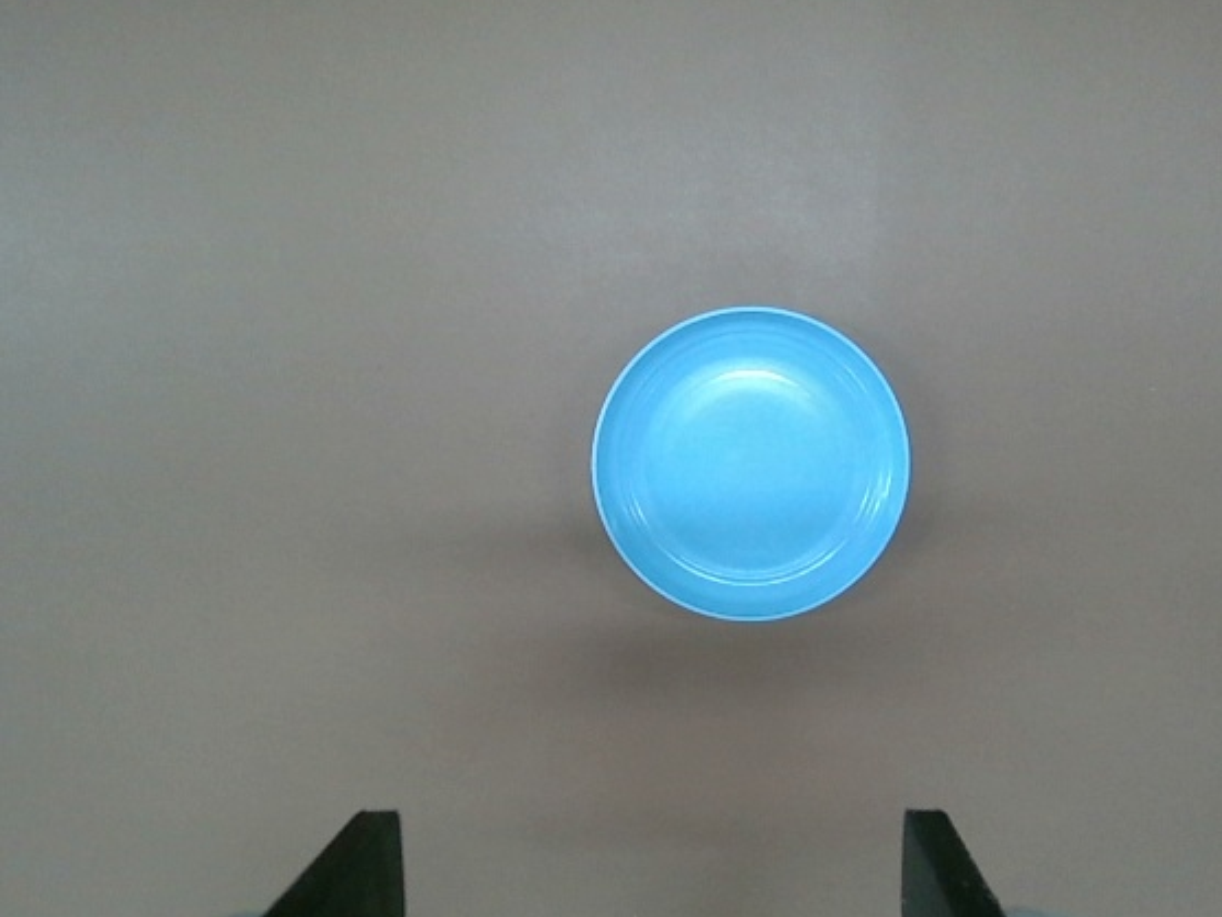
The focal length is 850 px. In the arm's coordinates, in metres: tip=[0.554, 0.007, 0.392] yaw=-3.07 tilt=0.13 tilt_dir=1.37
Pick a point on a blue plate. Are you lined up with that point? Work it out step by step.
Blue plate: pixel (753, 466)
Going straight down, the gripper lands at: (714, 473)
Gap right in the image: about 0.025 m
Gap up in the image: about 0.004 m
Image right, in the arm's axes = (cos(yaw), sin(yaw)) = (cos(-3.07), sin(-3.07)) = (-0.997, -0.072)
Image up, in the arm's axes = (-sin(yaw), cos(yaw)) = (0.072, -0.997)
Move = gap right * image right + gap up * image up = 0.025 * (-0.997, -0.072) + 0.004 * (0.072, -0.997) = (-0.025, -0.006) m
Goal = tip + move = (0.554, 0.007) + (-0.025, -0.006) = (0.529, 0.001) m
Distance to move = sqrt((-0.025)^2 + (-0.006)^2) = 0.026 m
Lined up (within 0.02 m)? 0.026 >= 0.02, so no
